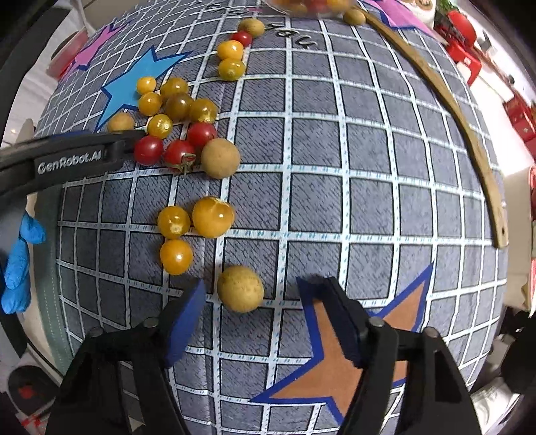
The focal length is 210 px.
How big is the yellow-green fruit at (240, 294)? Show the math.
Physical span ≈ 2.7 cm
Opposite edges: (237, 265), (243, 313)
Apparent span = √((243 - 237)² + (313 - 265)²) = 48 px
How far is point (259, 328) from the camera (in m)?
0.12
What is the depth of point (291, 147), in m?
0.13
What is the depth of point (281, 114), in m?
0.13
